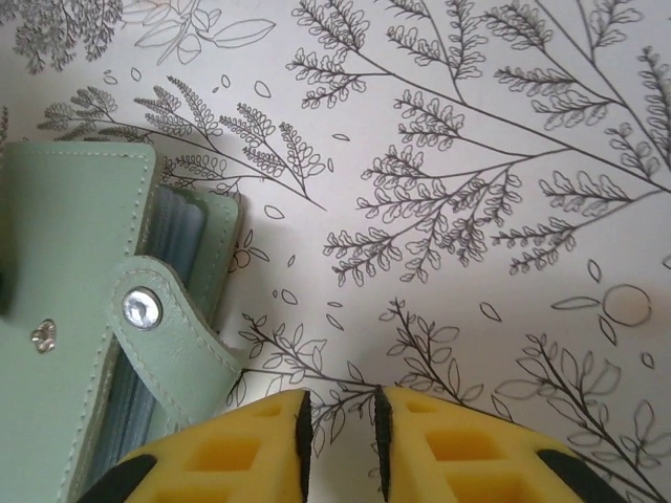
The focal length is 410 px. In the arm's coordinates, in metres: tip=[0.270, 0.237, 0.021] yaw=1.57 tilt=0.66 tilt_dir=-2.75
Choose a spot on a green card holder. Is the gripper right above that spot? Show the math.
Green card holder: at (78, 199)
Where the gripper would land: (352, 400)
Error right in the image ≈ -0.069 m
Error up in the image ≈ 0.052 m
Image right, in the arm's axes = (cos(yaw), sin(yaw)) = (cos(1.57), sin(1.57)) = (0.001, 1.000)
Image up, in the arm's axes = (-sin(yaw), cos(yaw)) = (-1.000, 0.001)
Move = error right * image right + error up * image up = -0.069 * (0.001, 1.000) + 0.052 * (-1.000, 0.001) = (-0.052, -0.069) m
Target = tip + move = (0.270, 0.237) + (-0.052, -0.069) = (0.218, 0.168) m
Distance to move = sqrt((-0.052)^2 + (-0.069)^2) = 0.086 m
Lined up (within 0.02 m)? 0.086 >= 0.02, so no
